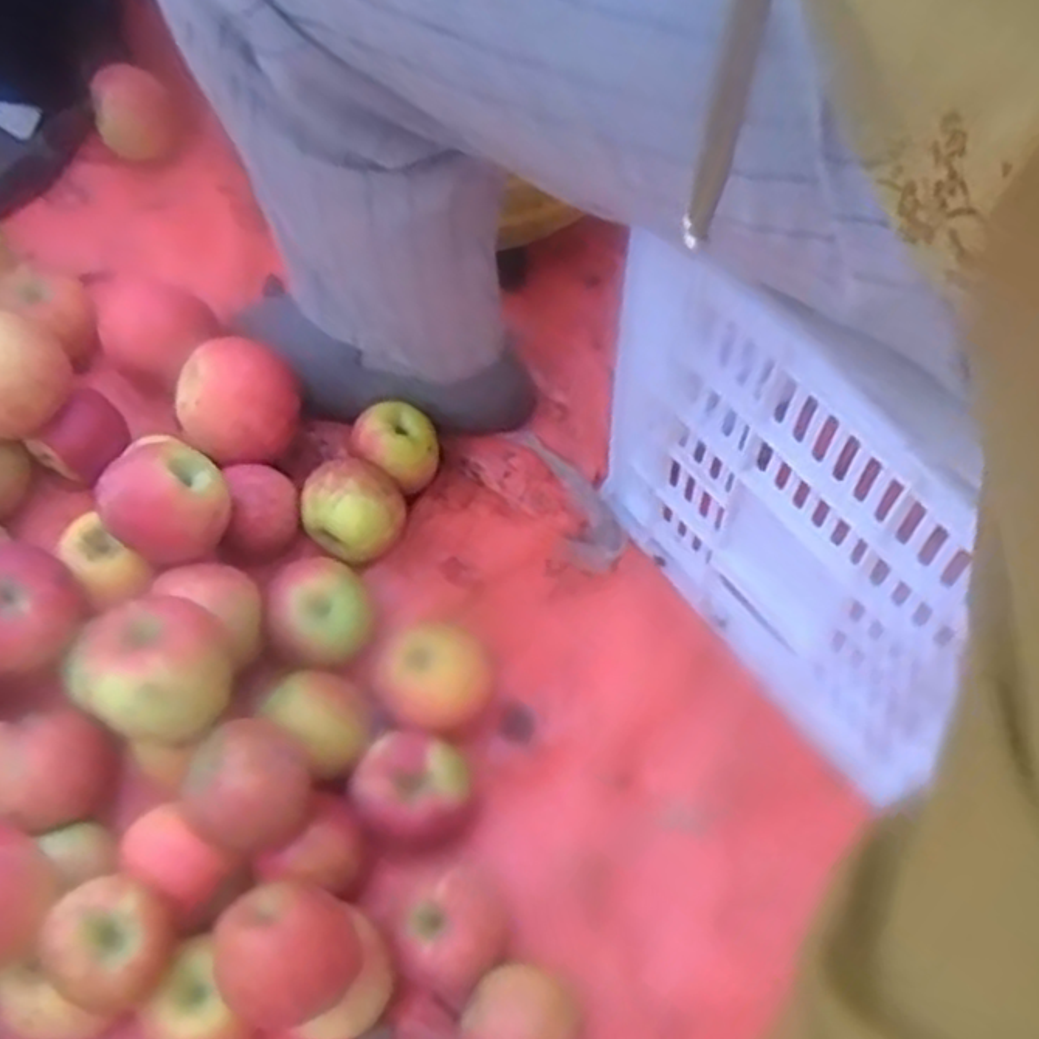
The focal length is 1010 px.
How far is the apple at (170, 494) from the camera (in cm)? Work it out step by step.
Edges: (95, 501), (231, 501)
Real span ≈ 8.9 cm
Span in the image = 231 − 95 = 136 px
Depth = focal length × real span / span in the image = 1010 × 8.9 / 136 = 66.1 cm
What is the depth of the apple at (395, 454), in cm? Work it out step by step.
Edges: (358, 416), (435, 477)
Real span ≈ 7.1 cm
Span in the image = √((435 − 358)² + (477 − 416)²) = 98 px
Depth = focal length × real span / span in the image = 1010 × 7.1 / 98 = 73.2 cm
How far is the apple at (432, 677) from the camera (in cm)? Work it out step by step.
Edges: (371, 677), (494, 677)
Real span ≈ 8.2 cm
Span in the image = 494 − 371 = 123 px
Depth = focal length × real span / span in the image = 1010 × 8.2 / 123 = 67.3 cm
